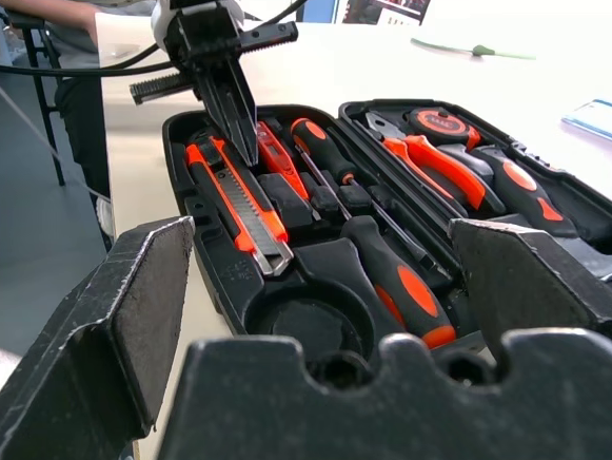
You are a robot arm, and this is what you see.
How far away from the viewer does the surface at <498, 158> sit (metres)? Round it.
0.33
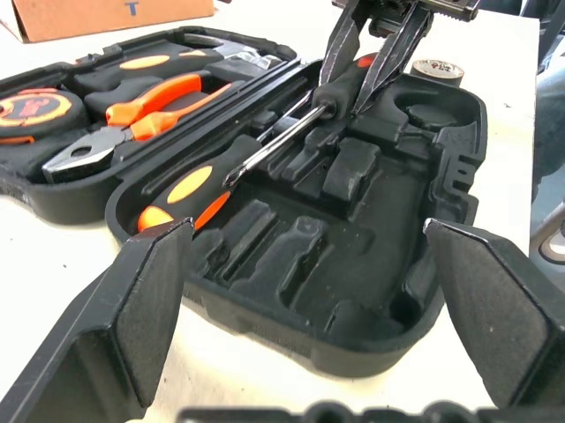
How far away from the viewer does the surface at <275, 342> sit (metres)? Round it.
0.13
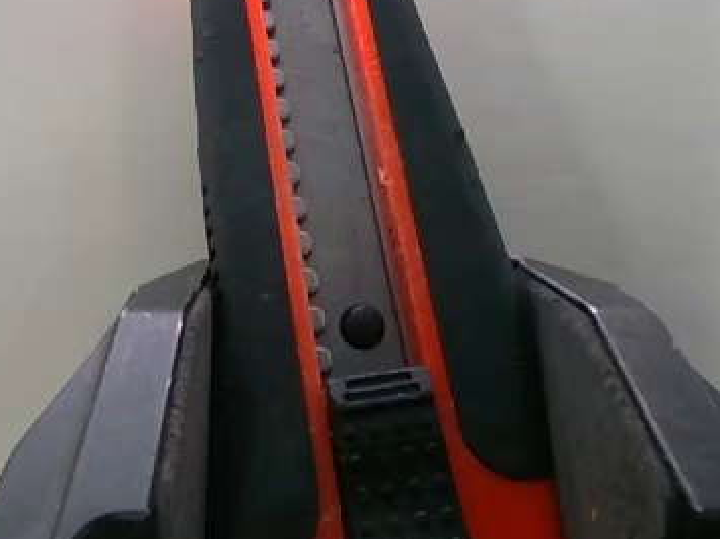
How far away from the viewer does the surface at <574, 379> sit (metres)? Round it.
0.08
